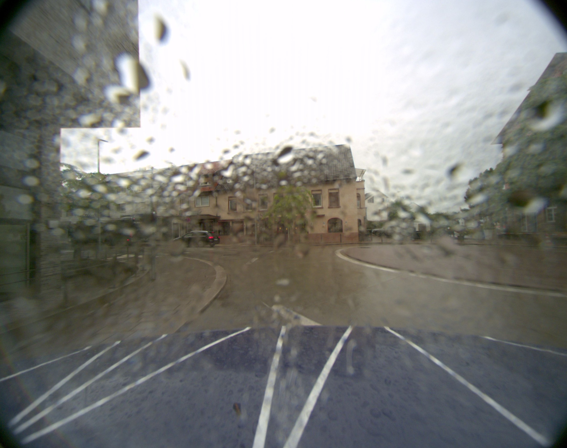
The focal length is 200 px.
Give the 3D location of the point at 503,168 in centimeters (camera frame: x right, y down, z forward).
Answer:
(1963, -521, 1790)

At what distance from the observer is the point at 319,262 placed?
8494 millimetres

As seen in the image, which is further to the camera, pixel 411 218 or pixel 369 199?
pixel 369 199

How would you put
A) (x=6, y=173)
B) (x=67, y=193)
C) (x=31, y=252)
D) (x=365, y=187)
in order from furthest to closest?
(x=365, y=187) > (x=67, y=193) > (x=31, y=252) > (x=6, y=173)

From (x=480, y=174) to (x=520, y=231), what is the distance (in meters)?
24.5

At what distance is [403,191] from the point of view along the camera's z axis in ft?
64.3

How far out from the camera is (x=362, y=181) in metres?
24.8

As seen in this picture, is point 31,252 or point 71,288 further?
point 71,288

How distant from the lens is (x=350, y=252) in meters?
10.6

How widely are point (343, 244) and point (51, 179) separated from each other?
17734 mm

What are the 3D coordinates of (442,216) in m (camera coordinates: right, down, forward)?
(17.55, -1.06, 22.18)

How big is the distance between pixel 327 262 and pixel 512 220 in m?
24.8

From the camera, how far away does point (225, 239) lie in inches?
949

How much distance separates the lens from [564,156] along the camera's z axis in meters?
13.5

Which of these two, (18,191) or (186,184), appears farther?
(186,184)

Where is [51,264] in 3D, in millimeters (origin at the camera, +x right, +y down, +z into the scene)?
(-8348, 1380, 7132)

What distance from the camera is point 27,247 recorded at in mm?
6607

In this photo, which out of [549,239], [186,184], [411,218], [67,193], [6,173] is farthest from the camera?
[186,184]

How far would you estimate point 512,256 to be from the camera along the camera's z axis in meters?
9.45

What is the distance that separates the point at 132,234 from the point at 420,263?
2447 cm

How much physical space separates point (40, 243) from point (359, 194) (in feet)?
84.7

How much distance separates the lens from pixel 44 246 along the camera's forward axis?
22.8 ft

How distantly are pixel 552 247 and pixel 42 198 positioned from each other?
87.9 feet
